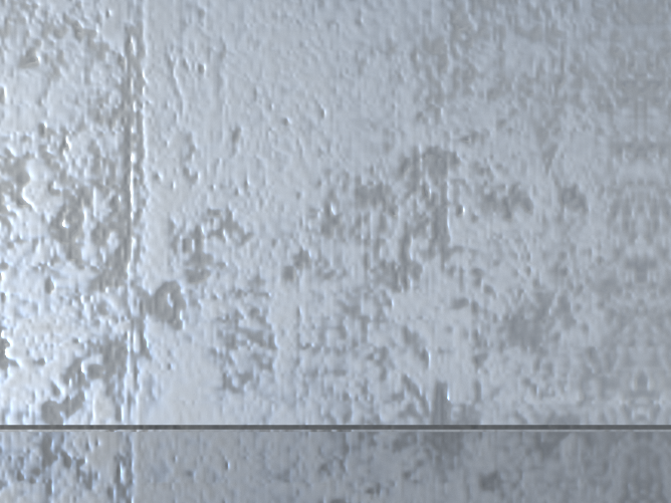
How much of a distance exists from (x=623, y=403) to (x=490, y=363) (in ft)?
0.32

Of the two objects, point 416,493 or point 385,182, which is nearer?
point 416,493

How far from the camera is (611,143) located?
63 centimetres

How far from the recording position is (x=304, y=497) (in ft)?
1.48

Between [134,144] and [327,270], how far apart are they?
17 cm

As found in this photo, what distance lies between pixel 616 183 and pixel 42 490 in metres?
0.43

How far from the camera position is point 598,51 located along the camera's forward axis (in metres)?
0.63

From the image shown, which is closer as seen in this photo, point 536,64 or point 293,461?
point 293,461

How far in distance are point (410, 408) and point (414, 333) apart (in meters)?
0.05

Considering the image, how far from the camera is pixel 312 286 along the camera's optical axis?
638 mm

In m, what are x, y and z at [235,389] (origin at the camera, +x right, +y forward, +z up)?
(-0.07, 0.64, -0.10)

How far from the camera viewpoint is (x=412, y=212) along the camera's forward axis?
64 centimetres

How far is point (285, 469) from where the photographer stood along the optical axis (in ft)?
1.48

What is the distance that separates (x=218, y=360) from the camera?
641 mm

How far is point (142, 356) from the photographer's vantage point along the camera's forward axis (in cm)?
64

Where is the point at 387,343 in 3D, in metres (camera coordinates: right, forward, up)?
(0.04, 0.64, -0.07)

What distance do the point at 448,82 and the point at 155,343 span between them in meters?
0.28

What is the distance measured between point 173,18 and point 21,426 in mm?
311

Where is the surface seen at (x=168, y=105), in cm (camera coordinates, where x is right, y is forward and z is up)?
(-12, 63, 10)

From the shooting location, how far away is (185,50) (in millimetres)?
633
